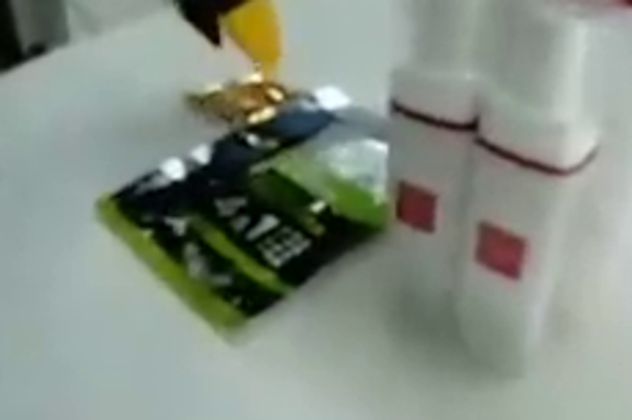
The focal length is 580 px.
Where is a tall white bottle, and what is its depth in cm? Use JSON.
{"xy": [534, 133], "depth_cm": 13.2}
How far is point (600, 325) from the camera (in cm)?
21.4
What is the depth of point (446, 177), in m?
0.159
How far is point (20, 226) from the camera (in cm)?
24.9
